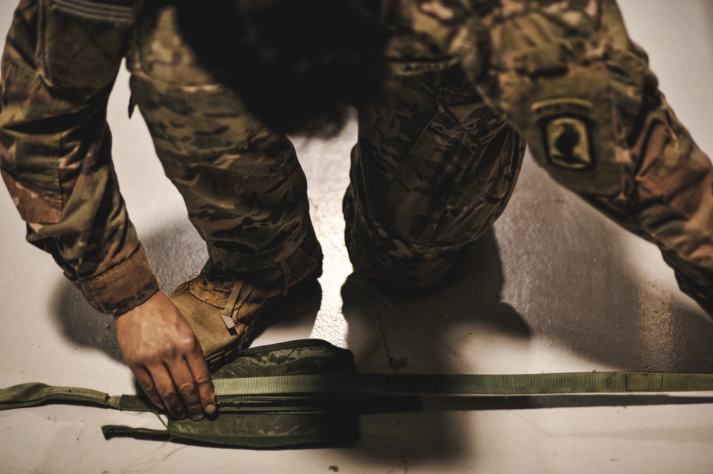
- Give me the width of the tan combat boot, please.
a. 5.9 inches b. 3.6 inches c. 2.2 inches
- b
